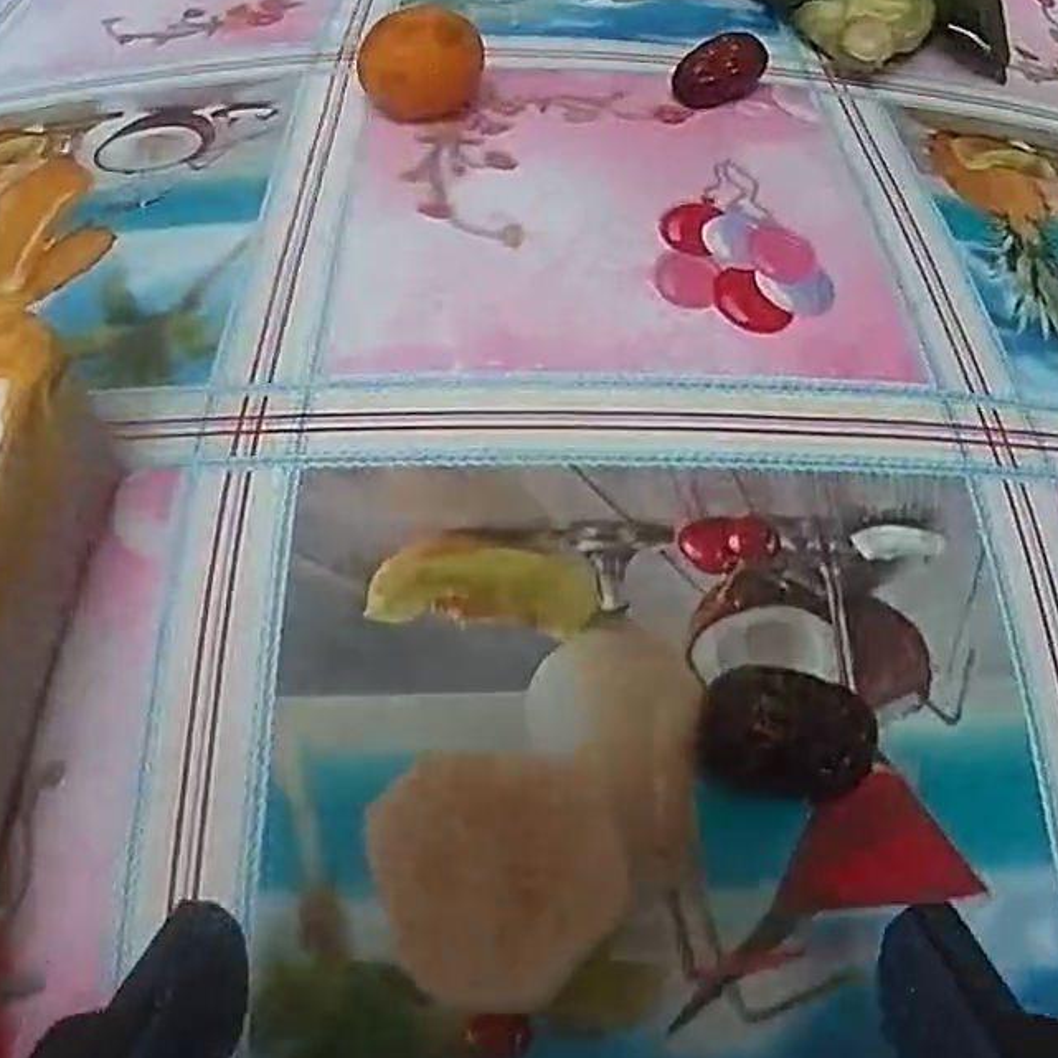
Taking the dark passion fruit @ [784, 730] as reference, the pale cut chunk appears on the left side in the photo.
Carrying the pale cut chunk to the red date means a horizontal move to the right in the frame.
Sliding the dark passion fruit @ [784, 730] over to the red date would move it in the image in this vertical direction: up.
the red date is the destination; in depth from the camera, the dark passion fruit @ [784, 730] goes farther
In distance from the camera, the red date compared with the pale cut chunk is farther.
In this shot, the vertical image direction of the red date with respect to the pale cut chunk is up.
